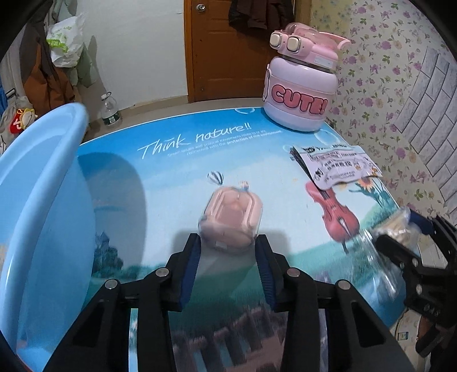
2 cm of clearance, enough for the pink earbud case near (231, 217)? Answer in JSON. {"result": false}
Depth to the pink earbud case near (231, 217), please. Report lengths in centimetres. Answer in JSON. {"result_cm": 11.4}
